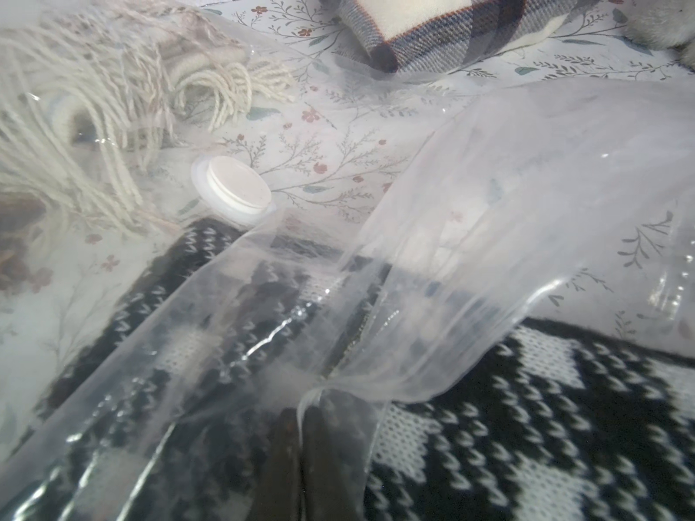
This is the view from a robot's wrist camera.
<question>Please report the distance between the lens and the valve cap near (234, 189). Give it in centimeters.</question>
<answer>18.0</answer>
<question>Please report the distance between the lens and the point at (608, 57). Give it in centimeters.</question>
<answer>30.2</answer>
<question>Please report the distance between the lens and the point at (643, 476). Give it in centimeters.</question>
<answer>9.6</answer>
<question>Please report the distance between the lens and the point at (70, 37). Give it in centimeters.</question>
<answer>16.4</answer>
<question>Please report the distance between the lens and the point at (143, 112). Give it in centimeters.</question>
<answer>18.2</answer>
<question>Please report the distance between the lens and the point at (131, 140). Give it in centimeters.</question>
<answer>18.1</answer>
